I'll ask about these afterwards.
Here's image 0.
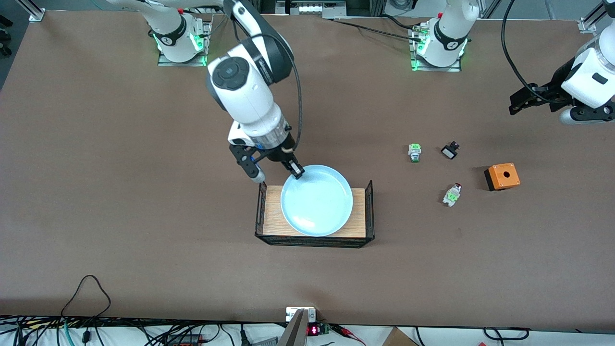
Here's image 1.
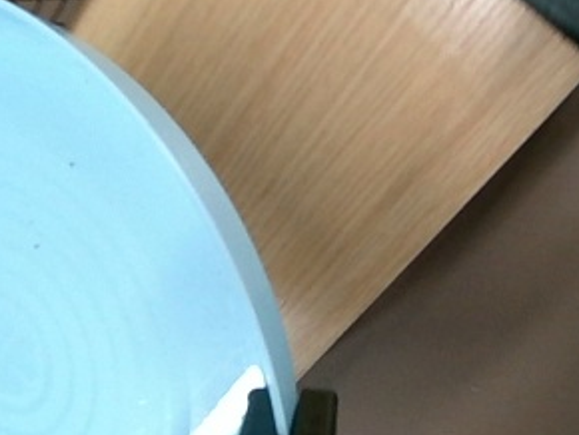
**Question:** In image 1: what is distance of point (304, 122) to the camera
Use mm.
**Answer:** 263 millimetres

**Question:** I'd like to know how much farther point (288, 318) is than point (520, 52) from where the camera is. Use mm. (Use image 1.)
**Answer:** 57 millimetres

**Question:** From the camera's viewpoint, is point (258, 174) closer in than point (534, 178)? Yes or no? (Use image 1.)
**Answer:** Yes

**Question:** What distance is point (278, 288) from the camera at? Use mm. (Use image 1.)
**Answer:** 283 millimetres

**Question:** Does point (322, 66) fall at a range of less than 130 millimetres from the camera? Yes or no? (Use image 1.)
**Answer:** No

